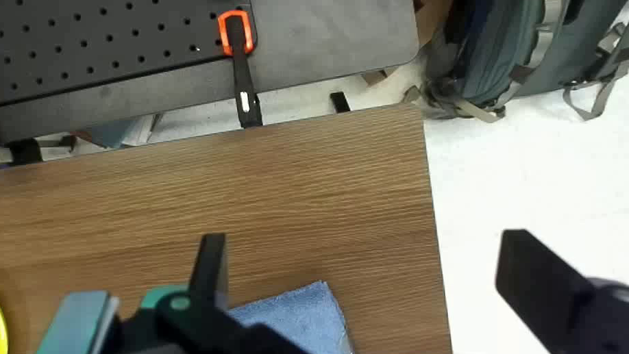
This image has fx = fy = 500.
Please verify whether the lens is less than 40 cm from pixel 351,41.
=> No
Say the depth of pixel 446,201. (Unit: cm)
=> ~130 cm
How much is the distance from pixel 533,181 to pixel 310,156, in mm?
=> ~947 mm
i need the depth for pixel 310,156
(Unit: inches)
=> ~21 in
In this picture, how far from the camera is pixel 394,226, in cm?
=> ~55 cm
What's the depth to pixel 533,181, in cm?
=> ~130 cm
